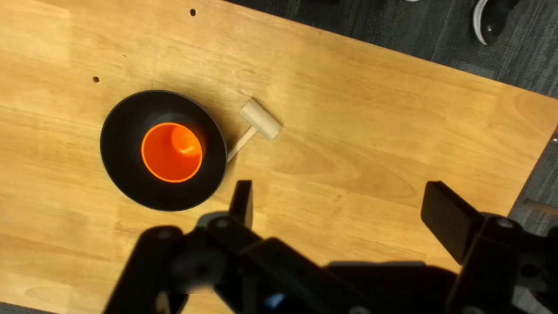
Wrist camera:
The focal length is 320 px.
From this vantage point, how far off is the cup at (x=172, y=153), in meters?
0.484 m
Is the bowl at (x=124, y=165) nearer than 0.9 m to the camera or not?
Yes
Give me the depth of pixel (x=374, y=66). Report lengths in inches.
17.9 in
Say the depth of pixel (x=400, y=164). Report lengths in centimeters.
49.9 cm
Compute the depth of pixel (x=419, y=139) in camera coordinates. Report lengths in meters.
0.486 m
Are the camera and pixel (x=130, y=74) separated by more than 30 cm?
Yes
